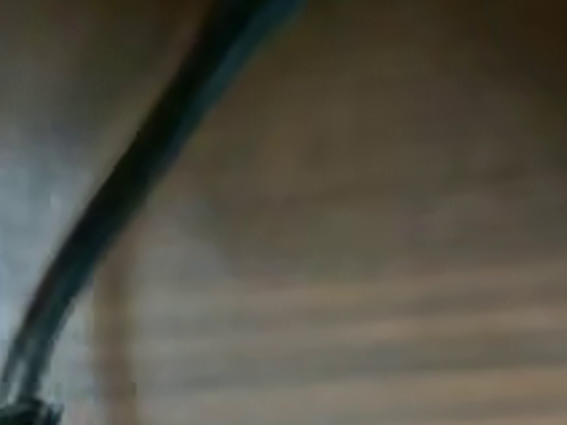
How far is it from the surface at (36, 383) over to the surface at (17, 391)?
0.3 centimetres
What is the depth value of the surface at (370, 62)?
9.0 centimetres
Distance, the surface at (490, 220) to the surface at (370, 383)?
3.3 centimetres
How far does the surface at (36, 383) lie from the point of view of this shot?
13.6 centimetres
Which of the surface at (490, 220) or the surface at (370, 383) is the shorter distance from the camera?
the surface at (490, 220)
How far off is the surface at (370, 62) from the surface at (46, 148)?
4.1 centimetres
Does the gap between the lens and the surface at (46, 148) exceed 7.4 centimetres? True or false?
true
